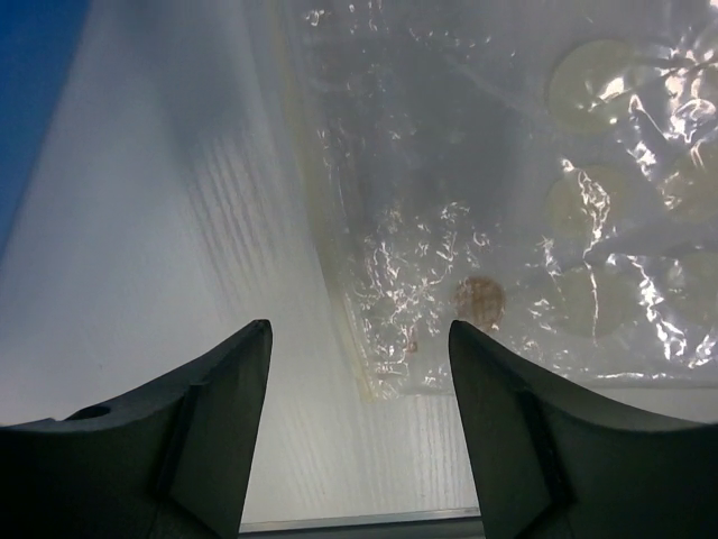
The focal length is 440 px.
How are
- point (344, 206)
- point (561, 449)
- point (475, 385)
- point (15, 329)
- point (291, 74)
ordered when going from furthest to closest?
point (15, 329) → point (344, 206) → point (291, 74) → point (475, 385) → point (561, 449)

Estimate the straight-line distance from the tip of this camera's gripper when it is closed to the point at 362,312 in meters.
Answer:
0.04

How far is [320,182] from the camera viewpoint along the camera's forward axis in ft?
0.54

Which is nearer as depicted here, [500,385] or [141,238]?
[500,385]

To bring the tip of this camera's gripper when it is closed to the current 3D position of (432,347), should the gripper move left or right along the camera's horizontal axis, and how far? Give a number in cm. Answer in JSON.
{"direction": "right", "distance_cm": 3.3}

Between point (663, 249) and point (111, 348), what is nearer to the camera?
point (663, 249)

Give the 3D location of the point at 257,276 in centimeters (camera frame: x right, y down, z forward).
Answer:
(-4.4, 0.1, 18.3)

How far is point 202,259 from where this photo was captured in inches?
7.10

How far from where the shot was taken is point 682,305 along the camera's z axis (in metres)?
0.18

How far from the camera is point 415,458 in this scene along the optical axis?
0.23 m

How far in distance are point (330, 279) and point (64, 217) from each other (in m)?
0.11

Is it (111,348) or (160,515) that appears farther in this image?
(111,348)

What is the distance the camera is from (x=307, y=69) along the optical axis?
14.7cm

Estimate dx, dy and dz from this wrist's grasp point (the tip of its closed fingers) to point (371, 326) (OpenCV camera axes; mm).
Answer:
(5, 3, 44)

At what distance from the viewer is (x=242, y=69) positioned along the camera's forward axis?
0.15 m

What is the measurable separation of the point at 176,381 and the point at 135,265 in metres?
0.11

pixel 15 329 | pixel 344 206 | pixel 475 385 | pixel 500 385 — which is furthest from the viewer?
pixel 15 329

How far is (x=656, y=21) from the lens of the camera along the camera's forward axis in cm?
13.7

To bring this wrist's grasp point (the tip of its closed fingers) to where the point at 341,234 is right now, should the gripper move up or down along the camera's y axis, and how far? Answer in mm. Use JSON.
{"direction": "up", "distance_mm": 35}

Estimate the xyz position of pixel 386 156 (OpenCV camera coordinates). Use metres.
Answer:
(0.008, -0.043, 0.159)

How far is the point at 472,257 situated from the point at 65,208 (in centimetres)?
16.3

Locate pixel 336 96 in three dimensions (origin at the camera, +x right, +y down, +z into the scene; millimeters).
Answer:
(-9, -61, 150)

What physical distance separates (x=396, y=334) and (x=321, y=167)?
7.9 centimetres

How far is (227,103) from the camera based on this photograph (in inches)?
6.00

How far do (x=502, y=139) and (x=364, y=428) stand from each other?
15.0 cm

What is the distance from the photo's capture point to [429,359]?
200 mm

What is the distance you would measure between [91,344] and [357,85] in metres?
0.17
